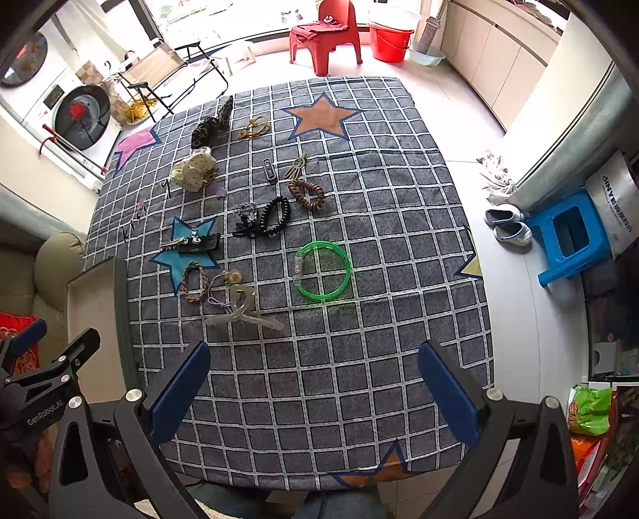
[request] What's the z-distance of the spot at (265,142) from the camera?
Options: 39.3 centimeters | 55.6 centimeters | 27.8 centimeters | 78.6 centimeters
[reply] 39.3 centimeters
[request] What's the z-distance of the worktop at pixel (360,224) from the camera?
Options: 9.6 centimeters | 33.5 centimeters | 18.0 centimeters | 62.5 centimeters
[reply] 33.5 centimeters
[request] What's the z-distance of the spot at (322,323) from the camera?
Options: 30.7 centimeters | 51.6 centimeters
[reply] 30.7 centimeters
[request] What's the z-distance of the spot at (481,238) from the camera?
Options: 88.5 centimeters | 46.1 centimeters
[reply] 88.5 centimeters
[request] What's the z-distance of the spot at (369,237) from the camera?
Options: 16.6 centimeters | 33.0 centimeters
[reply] 33.0 centimeters
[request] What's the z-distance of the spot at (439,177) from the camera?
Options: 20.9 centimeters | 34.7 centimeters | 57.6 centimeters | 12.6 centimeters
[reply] 34.7 centimeters
